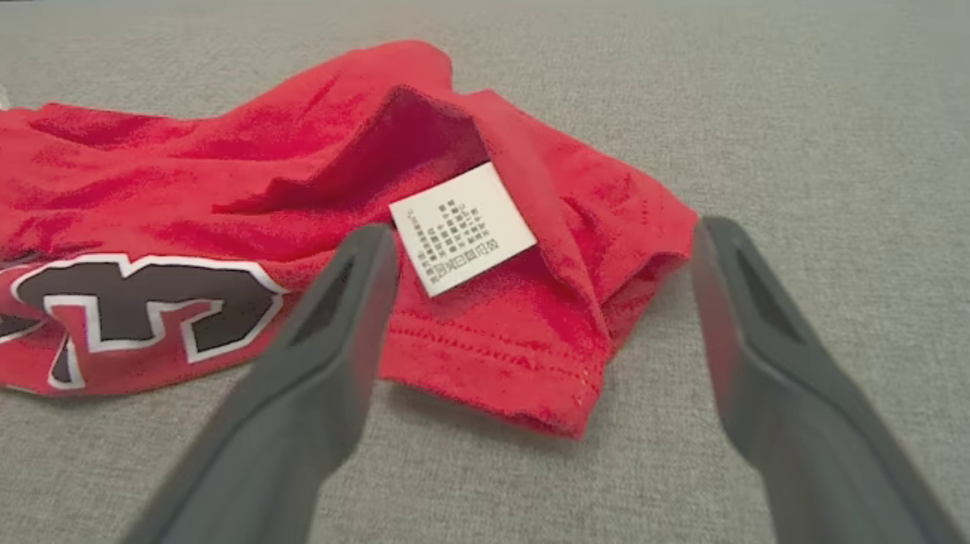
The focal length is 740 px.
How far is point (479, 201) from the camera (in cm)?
19.3
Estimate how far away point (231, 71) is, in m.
0.362
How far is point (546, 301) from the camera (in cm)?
19.2
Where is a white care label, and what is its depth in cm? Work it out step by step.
Position in the image: (456, 221)
Endpoints: (440, 184), (483, 271)
Size in the image = √((483 − 440)² + (271 − 184)²) = 97 px
Real size ≈ 2.5 cm
Distance from the camera = focal length × real size / size in the image = 740 × 2.5 / 97 = 19.1 cm
